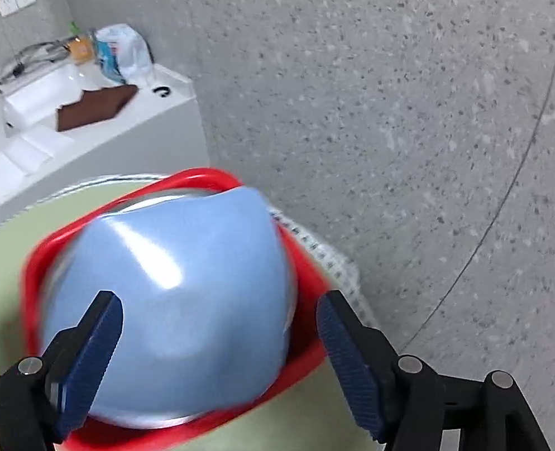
**Pixel 39,158 is how far from the camera? (in centimetres)**
Maybe 62.1 cm.

**Which is nearest the camera out of pixel 166,120 and pixel 495,139?**
Pixel 495,139, by the look of it.

**How much further from the camera does pixel 53,141 appear to be than pixel 474,123? (in centimetres)**
Pixel 53,141 is farther by 36.5 cm.

**Say how far pixel 363,194 is from pixel 495,139. (in centimetres)**
Somewhere around 23.6 cm.

**Tell me if pixel 363,194 is beyond 100 cm from the camera.**
No.

**How far back from the lens is pixel 444,231? (in centimetres)**
I'd say 41.2 cm.

**What's the spatial distance between pixel 166,120 and pixel 474,123? (in centimetres)**
Roughly 62.7 cm in a straight line.

